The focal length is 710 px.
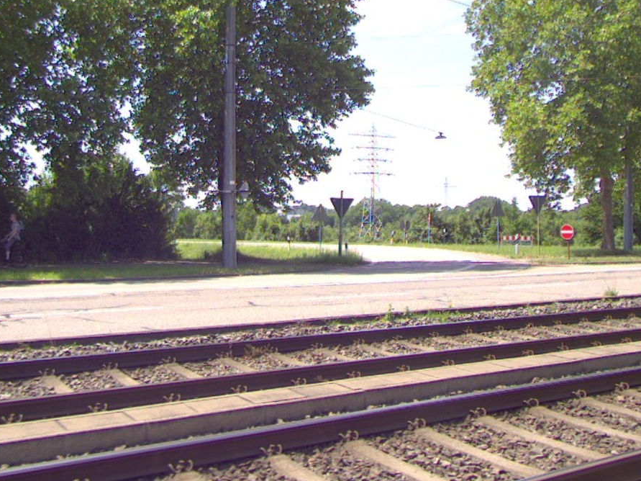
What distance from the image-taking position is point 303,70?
28.4 meters

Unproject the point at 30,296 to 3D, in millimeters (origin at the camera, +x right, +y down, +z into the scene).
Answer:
(-5535, 1028, 13035)

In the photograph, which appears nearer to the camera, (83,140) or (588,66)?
(83,140)

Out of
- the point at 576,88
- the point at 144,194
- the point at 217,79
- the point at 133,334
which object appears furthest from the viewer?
the point at 576,88

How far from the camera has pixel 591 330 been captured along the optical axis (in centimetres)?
976

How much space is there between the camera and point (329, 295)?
45.4 ft

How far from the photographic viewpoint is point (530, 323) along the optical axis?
36.7 ft

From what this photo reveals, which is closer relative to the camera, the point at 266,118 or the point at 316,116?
the point at 266,118

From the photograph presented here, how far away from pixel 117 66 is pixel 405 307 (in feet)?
81.8

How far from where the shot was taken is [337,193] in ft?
115

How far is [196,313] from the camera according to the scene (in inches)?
423

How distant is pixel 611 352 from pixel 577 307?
12.5 ft

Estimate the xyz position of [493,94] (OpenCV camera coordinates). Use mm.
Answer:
(9832, -8048, 41821)

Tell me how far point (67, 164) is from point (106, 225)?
6.11 m

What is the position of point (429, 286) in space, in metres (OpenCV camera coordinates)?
(2.37, 0.98, 16.29)

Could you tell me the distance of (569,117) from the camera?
35092 millimetres

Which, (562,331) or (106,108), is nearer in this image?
(562,331)

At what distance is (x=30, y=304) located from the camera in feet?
38.6

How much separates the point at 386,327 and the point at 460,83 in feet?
123

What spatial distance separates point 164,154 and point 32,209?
248 inches

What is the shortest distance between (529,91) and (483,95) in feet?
10.0

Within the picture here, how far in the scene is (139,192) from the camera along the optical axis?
101ft

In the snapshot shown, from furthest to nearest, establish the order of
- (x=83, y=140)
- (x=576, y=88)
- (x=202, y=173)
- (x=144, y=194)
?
(x=576, y=88), (x=144, y=194), (x=202, y=173), (x=83, y=140)
